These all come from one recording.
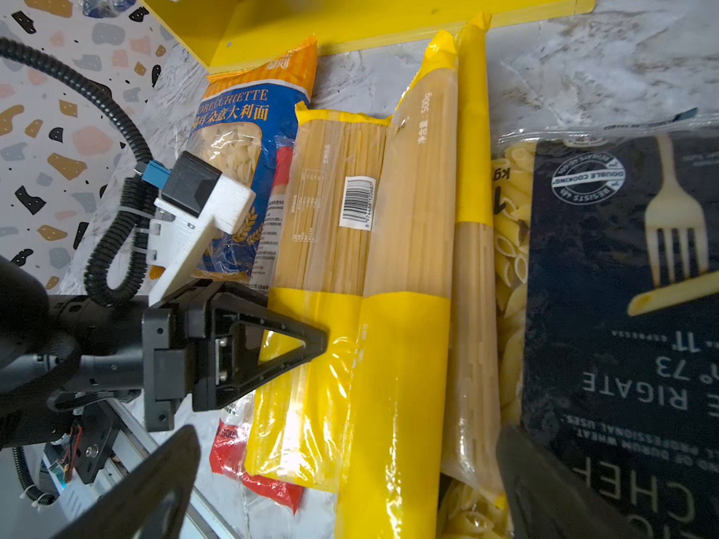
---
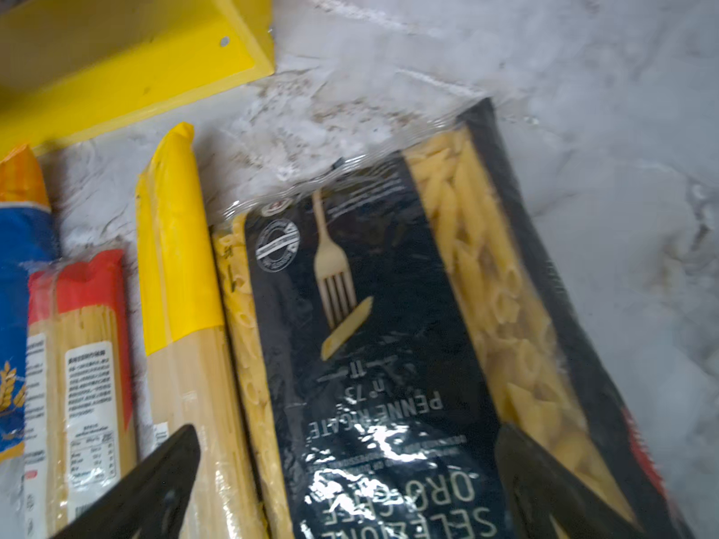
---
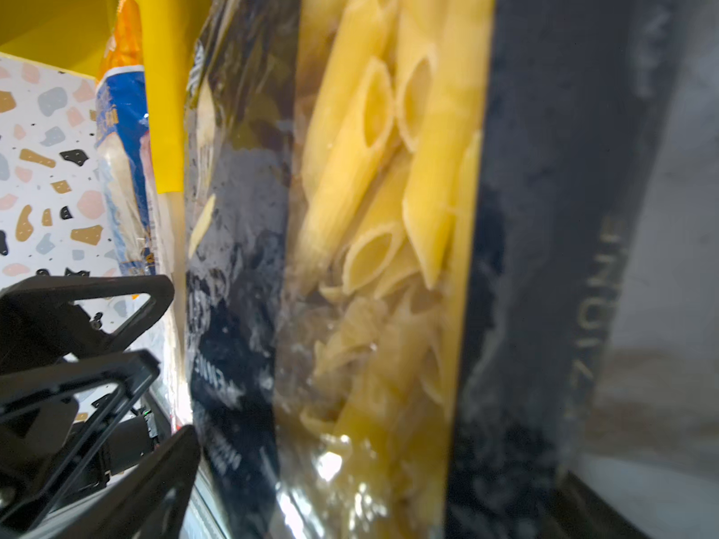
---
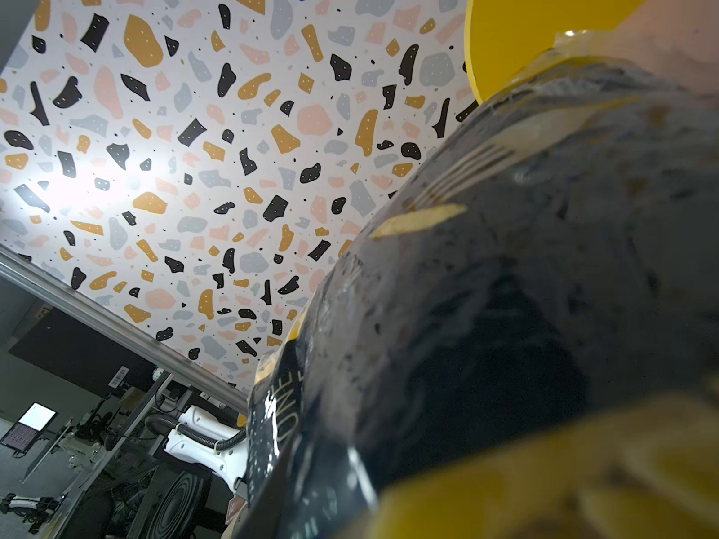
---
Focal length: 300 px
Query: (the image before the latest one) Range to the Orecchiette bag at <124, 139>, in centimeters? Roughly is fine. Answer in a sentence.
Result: That's 28 centimeters.
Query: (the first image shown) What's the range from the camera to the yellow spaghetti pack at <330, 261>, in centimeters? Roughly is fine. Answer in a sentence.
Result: The depth is 21 centimeters.
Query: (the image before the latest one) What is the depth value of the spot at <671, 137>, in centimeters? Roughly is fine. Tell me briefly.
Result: Somewhere near 7 centimeters.
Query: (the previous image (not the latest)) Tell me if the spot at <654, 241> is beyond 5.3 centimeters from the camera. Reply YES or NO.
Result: YES
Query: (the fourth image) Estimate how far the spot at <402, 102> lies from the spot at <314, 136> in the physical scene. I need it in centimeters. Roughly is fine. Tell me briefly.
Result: About 17 centimeters apart.
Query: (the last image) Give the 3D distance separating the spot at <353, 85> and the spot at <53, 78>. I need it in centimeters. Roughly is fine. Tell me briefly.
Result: Close to 50 centimeters.
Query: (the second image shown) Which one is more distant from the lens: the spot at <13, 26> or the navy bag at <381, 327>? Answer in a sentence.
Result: I think the spot at <13, 26>.
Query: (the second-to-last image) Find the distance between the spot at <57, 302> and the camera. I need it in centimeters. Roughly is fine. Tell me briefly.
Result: Estimated at 17 centimeters.
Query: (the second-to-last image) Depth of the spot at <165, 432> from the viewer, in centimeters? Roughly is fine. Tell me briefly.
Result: Somewhere near 43 centimeters.
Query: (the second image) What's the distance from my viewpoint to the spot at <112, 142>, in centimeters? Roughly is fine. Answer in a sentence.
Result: I'd say 29 centimeters.
